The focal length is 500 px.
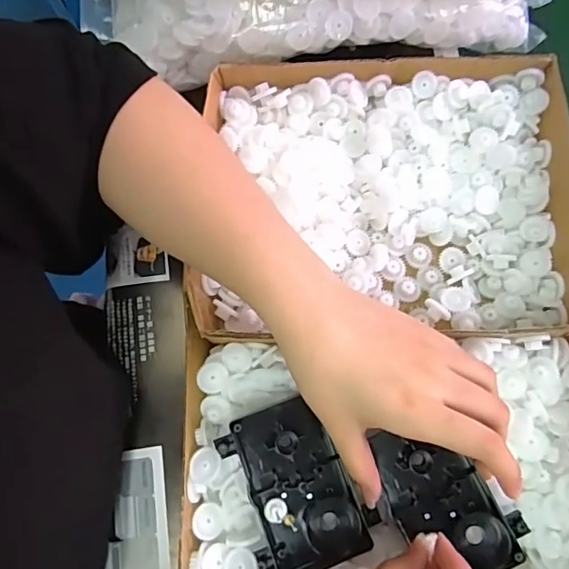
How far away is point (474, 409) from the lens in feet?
0.90

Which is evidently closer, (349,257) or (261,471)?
(261,471)

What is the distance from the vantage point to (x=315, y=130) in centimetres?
38.7

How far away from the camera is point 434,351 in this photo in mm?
286

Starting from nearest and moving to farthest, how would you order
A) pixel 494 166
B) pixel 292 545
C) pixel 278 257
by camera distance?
1. pixel 278 257
2. pixel 292 545
3. pixel 494 166

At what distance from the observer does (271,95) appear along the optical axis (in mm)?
383

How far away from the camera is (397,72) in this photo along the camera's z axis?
1.208 feet

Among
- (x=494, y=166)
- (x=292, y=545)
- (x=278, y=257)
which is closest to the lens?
(x=278, y=257)

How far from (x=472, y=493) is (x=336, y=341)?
141 mm

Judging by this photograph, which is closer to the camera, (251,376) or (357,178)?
(251,376)

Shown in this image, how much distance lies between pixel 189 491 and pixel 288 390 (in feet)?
0.29

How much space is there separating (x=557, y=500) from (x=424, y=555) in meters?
0.11

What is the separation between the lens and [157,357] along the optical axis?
378 mm

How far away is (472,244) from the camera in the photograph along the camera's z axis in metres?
0.37

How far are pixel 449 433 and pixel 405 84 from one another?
25.7cm

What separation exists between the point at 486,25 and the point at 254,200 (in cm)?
25.0

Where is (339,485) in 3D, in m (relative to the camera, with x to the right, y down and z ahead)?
(0.035, 0.127, 0.317)

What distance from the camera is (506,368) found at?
33.2 centimetres

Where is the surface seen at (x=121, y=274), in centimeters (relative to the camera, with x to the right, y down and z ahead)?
(-12.7, -0.8, 39.1)

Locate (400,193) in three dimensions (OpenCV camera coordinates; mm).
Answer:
(86, -68, 365)

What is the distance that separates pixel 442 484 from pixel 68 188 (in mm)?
292

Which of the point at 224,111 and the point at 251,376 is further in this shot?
the point at 224,111

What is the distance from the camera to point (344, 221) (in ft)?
1.23
